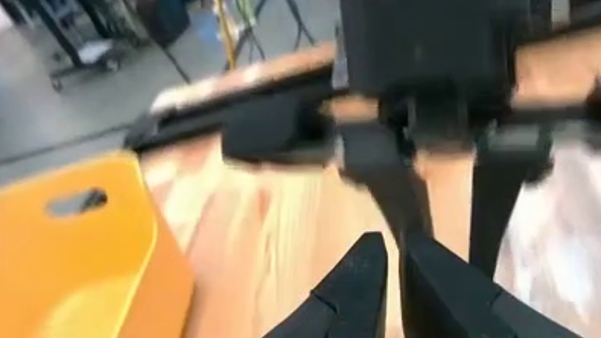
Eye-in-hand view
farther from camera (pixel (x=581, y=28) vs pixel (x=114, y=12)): pixel (x=114, y=12)
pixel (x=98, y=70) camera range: 4.413 m
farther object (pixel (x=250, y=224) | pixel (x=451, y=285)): pixel (x=250, y=224)
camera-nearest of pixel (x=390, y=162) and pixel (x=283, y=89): pixel (x=390, y=162)
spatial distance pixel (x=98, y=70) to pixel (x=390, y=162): 4.646 m
